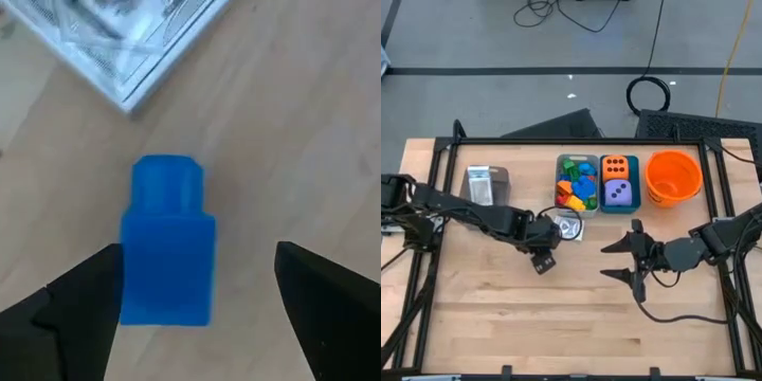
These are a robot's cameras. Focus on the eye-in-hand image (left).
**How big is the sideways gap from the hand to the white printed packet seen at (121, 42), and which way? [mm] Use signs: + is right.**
-26

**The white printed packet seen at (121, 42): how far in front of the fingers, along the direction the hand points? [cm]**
3.4

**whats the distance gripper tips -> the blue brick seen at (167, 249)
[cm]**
1.0

